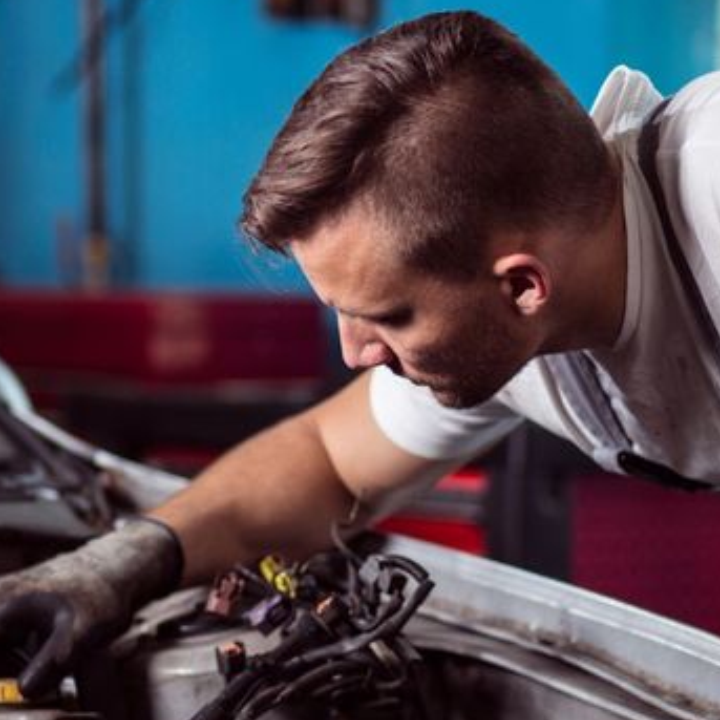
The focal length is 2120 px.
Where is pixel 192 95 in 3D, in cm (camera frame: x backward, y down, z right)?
(-654, -82, -52)

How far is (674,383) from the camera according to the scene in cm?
213

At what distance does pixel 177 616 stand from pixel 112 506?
0.35 m

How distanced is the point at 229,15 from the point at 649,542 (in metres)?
2.80

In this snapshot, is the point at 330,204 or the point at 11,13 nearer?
the point at 330,204

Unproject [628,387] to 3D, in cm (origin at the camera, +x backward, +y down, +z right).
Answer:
(-217, 3, 27)

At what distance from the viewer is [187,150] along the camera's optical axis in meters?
6.57

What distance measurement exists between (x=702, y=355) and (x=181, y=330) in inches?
135

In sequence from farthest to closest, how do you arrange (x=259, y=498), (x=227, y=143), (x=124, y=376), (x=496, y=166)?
(x=227, y=143) > (x=124, y=376) > (x=259, y=498) > (x=496, y=166)

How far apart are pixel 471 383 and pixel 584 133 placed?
26cm

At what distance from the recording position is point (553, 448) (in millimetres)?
4006

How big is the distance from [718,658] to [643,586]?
2.22 meters

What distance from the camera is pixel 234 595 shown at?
2183 mm

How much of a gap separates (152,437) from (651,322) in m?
2.87

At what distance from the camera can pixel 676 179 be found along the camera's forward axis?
2036 mm

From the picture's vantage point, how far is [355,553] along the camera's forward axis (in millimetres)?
2328

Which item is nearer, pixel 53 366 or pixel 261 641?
pixel 261 641

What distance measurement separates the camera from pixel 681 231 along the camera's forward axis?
2.05m

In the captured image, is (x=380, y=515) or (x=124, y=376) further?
(x=124, y=376)

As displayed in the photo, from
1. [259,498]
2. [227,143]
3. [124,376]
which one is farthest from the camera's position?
[227,143]

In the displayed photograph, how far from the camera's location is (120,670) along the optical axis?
7.17 ft

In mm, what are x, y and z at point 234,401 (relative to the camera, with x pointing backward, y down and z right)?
(-4679, 93, -278)

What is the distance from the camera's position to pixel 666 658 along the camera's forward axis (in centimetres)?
203
